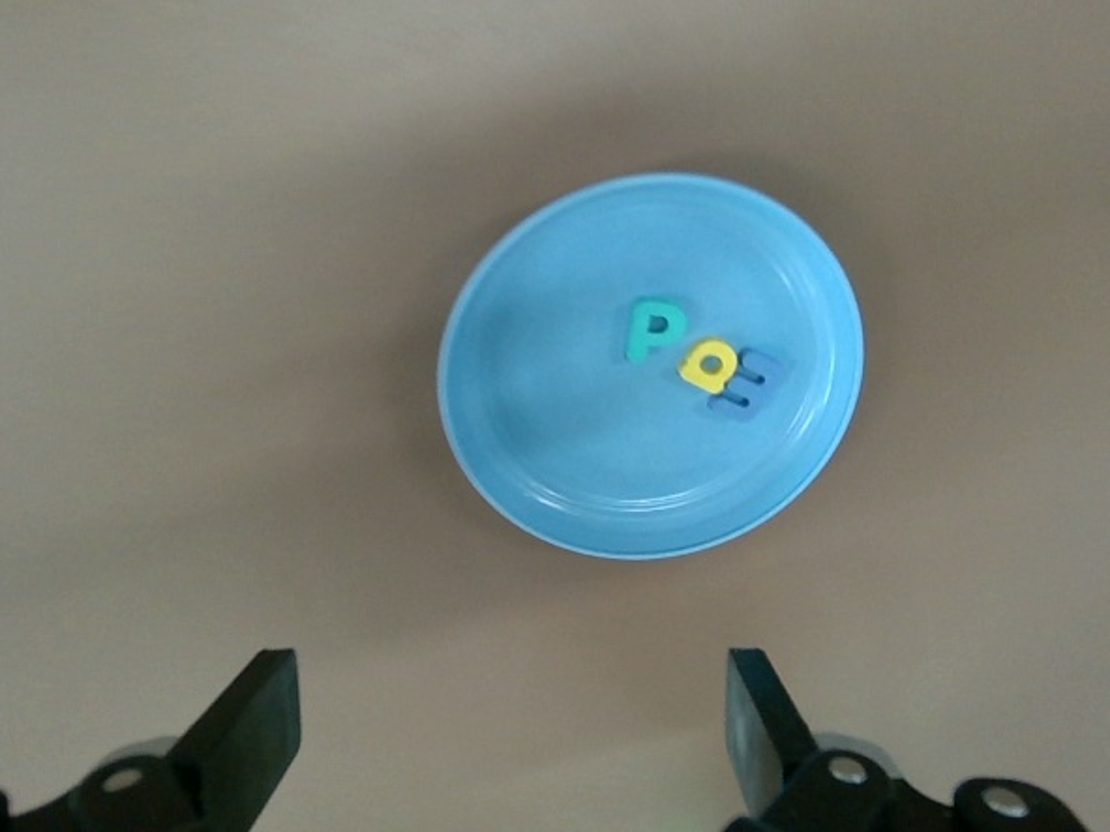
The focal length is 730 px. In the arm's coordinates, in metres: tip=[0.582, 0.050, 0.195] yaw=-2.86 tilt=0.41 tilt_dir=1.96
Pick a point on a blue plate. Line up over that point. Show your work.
Blue plate: at (520, 347)
Going straight down, the gripper lands at: (517, 322)
Error right in the image ≈ 0.001 m
Error up in the image ≈ -0.013 m
Image right, in the arm's axes = (cos(yaw), sin(yaw)) = (cos(-2.86), sin(-2.86)) = (-0.961, -0.278)
Image up, in the arm's axes = (-sin(yaw), cos(yaw)) = (0.278, -0.961)
Move = error right × image right + error up × image up = 0.001 × (-0.961, -0.278) + (-0.013) × (0.278, -0.961) = (-0.005, 0.012) m
Goal = tip + move = (0.582, 0.050) + (-0.005, 0.012) = (0.577, 0.062) m
Distance to move = √((-0.005)² + 0.012²) = 0.013 m
Lined up already (within 0.02 m)? 0.013 < 0.02, so yes
